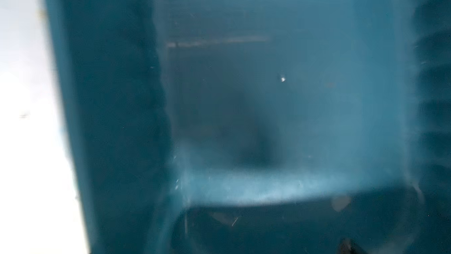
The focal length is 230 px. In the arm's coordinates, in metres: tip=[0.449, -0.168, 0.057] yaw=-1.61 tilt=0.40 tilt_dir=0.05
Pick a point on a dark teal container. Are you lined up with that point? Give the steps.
Dark teal container: at (305, 57)
Where the gripper would land: (225, 202)
Offset right in the picture ≈ 0.045 m
Offset up in the picture ≈ 0.081 m
Picture right, in the arm's axes = (cos(yaw), sin(yaw)) = (cos(-1.61), sin(-1.61)) = (-0.039, -0.999)
Picture up, in the arm's axes = (-sin(yaw), cos(yaw)) = (0.999, -0.039)
Move = offset right × picture right + offset up × picture up = 0.045 × (-0.039, -0.999) + 0.081 × (0.999, -0.039) = (0.079, -0.048) m
New position = tip + move = (0.449, -0.168) + (0.079, -0.048) = (0.528, -0.216) m
Length of the move = √(0.079² + (-0.048)²) = 0.092 m
Lined up (within 0.02 m)? 0.092 ≥ 0.02, so no
